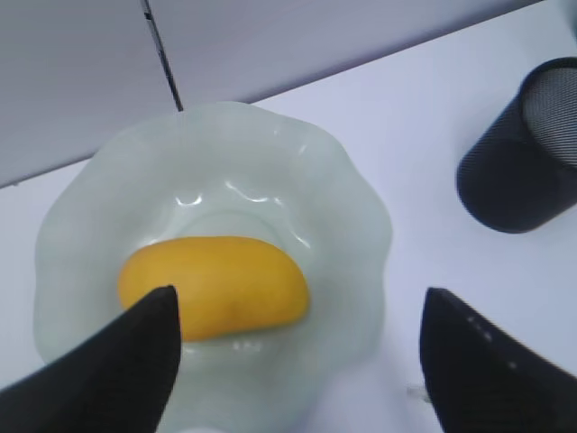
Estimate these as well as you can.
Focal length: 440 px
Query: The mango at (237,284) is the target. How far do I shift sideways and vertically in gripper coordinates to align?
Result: 1.3 in left, 2.6 in down.
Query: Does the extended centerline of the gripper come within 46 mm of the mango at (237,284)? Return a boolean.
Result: False
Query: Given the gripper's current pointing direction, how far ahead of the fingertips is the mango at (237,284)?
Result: About 5.0 in.
